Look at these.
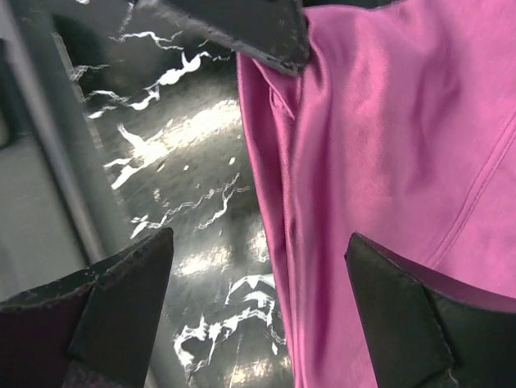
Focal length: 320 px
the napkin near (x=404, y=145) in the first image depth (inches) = 6.8
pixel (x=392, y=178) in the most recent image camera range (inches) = 6.9
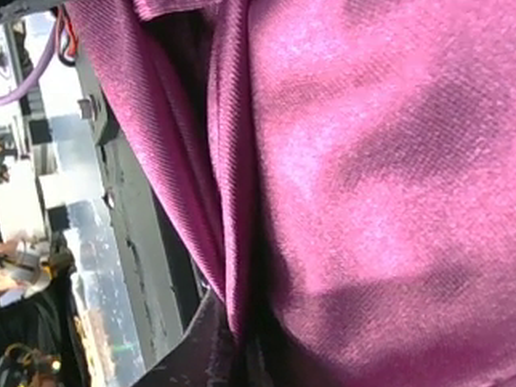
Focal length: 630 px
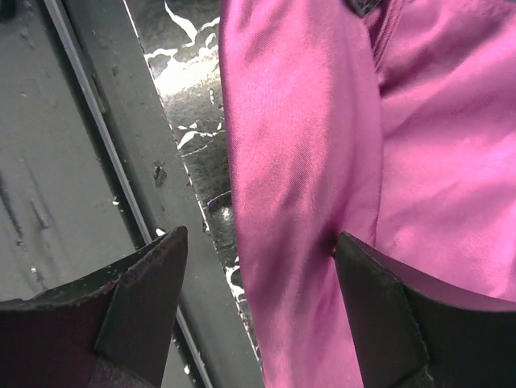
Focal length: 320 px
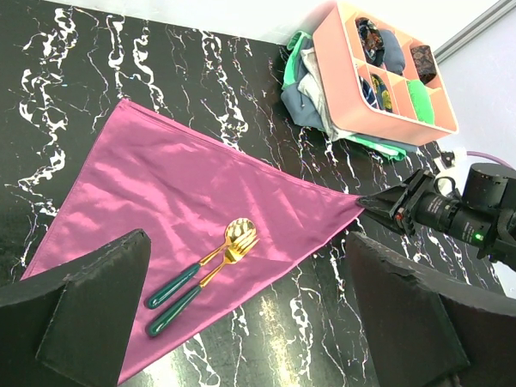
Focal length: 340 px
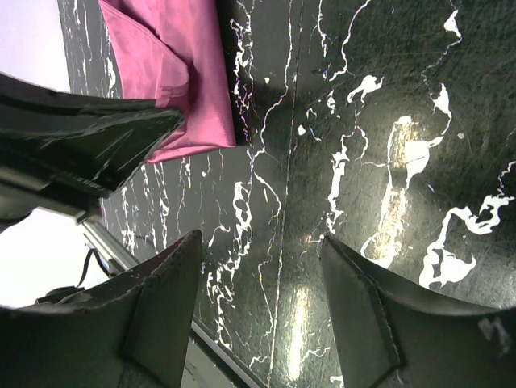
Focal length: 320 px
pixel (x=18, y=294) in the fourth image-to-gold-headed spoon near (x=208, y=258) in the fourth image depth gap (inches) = 15.0
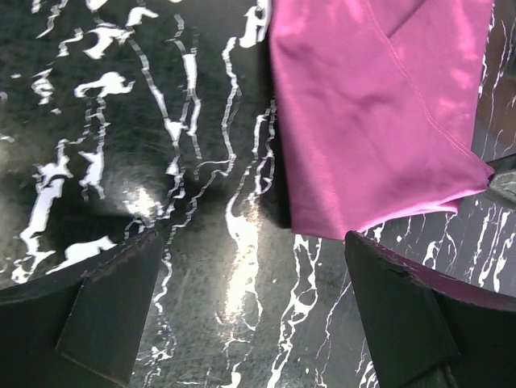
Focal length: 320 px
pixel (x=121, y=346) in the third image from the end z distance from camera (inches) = 4.6
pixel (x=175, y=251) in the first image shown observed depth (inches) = 8.2
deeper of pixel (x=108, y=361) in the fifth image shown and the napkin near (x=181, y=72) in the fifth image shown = napkin near (x=181, y=72) in the fifth image shown
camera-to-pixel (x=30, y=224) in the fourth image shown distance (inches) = 14.7
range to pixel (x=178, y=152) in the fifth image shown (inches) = 13.2
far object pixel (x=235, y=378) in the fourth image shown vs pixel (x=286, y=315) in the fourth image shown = pixel (x=286, y=315) in the fourth image shown
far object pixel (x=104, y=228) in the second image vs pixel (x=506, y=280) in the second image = pixel (x=104, y=228) in the second image
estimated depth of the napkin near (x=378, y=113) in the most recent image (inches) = 8.6
